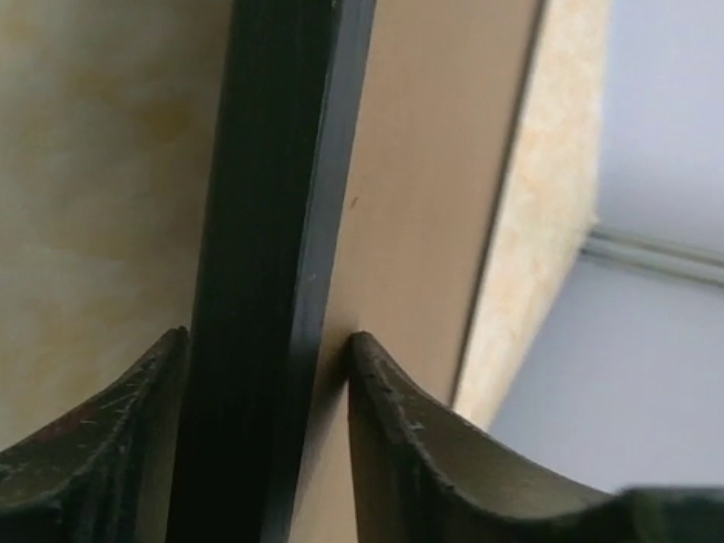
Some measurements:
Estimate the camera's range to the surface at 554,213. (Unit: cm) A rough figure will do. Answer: approximately 57 cm
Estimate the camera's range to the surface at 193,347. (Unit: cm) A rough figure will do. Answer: approximately 11 cm
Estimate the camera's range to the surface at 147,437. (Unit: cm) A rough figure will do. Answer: approximately 9 cm
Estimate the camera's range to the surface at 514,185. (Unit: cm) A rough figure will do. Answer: approximately 46 cm
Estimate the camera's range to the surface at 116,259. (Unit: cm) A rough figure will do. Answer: approximately 19 cm
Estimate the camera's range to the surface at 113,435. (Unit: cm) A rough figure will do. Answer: approximately 8 cm
